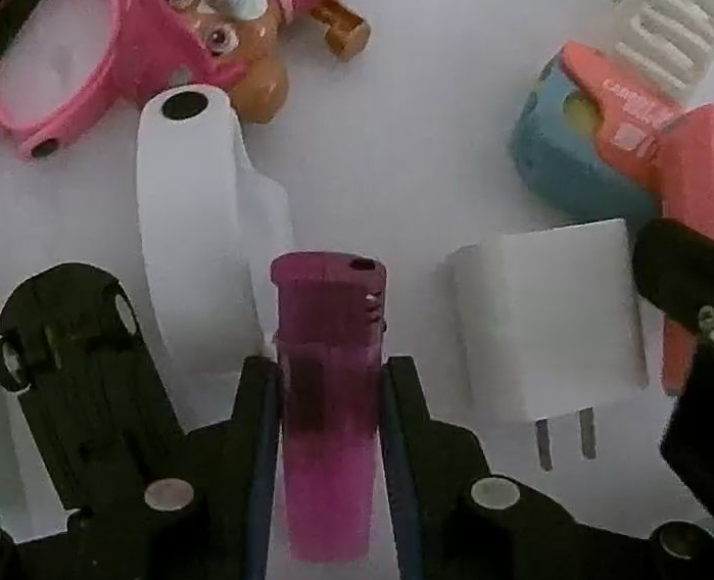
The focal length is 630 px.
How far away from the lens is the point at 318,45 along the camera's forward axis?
0.16 meters

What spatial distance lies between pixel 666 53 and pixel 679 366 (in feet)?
0.26

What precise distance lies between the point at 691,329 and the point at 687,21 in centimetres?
8.3

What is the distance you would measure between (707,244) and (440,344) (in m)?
0.07

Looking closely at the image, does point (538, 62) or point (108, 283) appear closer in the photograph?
point (108, 283)

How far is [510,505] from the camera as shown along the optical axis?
0.08 metres

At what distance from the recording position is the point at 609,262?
13.9cm

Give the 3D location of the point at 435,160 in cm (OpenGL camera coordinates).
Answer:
(2.1, 3.4, -16.5)

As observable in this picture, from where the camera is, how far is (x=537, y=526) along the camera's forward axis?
73 mm

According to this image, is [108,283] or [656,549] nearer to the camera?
[656,549]

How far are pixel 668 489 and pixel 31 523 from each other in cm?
18.0

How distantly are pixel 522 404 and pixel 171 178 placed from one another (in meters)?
0.09

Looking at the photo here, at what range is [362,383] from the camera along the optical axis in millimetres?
114

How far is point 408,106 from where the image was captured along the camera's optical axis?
0.544 ft

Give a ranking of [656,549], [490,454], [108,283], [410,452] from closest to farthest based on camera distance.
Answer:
[656,549]
[410,452]
[108,283]
[490,454]

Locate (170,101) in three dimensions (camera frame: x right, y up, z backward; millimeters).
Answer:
(-39, 39, -123)

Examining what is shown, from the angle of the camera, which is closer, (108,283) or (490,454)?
(108,283)

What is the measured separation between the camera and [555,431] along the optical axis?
16.3 cm

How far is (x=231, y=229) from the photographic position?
0.11 meters

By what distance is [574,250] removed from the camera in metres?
0.14

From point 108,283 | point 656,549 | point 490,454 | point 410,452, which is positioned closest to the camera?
point 656,549

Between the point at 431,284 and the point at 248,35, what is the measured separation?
0.08 metres

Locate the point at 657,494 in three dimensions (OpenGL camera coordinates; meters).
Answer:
(0.088, -0.062, -0.163)
